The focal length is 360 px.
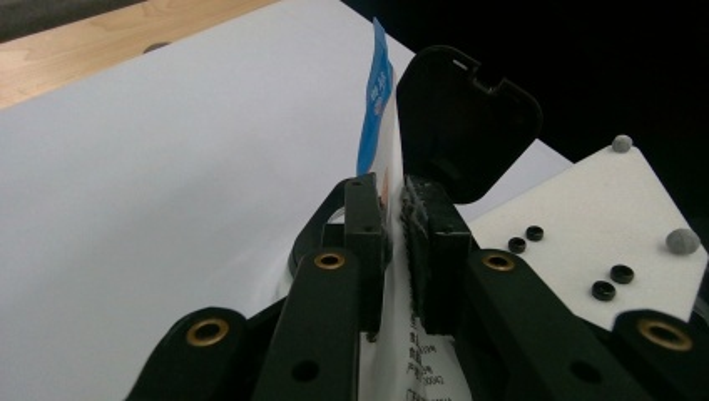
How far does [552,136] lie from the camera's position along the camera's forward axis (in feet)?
1.742

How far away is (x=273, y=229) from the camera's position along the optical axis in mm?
273

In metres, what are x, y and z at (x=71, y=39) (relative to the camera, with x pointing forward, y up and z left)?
(0.336, 0.151, 0.264)

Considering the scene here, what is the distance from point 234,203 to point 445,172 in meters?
0.159

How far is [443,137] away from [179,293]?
187 millimetres

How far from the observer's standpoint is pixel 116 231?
0.237 metres

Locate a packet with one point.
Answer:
(377, 109)

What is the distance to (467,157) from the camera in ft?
0.653

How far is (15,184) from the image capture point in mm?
234

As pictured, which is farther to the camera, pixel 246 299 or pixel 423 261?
pixel 246 299

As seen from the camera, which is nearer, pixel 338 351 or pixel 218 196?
pixel 338 351

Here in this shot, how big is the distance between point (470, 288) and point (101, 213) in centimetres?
25.6

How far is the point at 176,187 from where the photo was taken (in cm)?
26.7

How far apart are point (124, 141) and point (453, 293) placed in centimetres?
28.5

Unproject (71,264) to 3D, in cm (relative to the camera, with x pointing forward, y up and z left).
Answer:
(21.9, -3.9, 17.2)

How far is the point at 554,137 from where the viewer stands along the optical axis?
53.2 cm

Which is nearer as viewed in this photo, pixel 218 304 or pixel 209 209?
pixel 218 304

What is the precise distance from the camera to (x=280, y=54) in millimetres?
386
